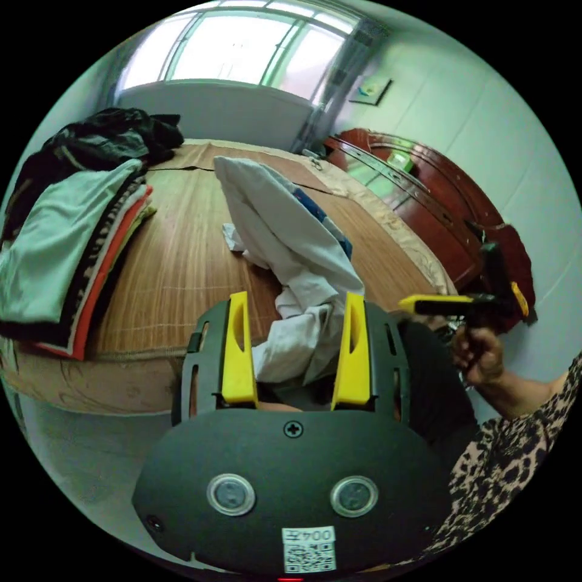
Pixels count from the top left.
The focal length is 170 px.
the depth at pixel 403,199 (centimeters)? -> The camera is 144.3 cm from pixel 403,199.
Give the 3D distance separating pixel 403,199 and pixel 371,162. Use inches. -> The distance is about 33.5 in.
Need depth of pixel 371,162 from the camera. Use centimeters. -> Maybe 176.0 cm.
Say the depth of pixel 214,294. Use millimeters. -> The camera is 432 mm from pixel 214,294.
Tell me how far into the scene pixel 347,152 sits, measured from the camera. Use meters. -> Pixel 347,152 sits about 2.075 m away.
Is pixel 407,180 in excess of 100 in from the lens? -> no
